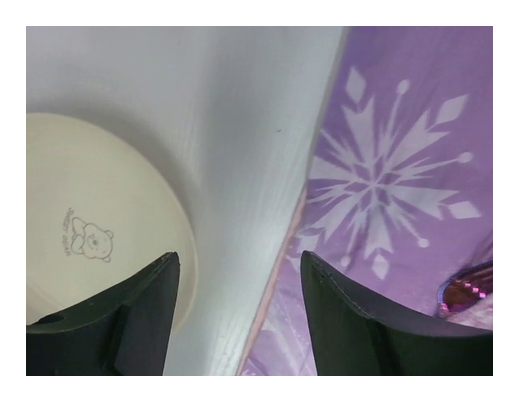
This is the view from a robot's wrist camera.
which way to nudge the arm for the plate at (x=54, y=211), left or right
From what I can see, left.
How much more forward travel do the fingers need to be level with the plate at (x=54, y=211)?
86 mm more.
